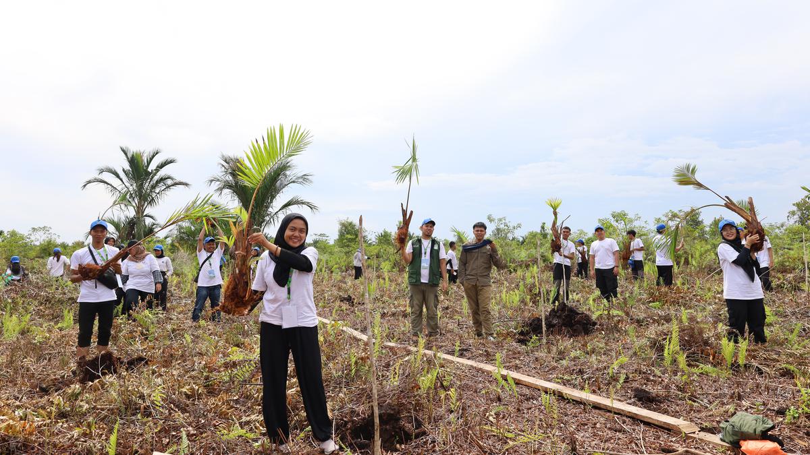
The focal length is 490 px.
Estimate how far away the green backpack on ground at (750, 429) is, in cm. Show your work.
Edges: (719, 435), (774, 425)
Actual size ≈ 33.5 cm
Size in the image = √((774 − 719)² + (435 − 425)²) = 56 px
Depth = focal length × actual size ÷ size in the image = 490 × 33.5 ÷ 56 = 293.1 cm
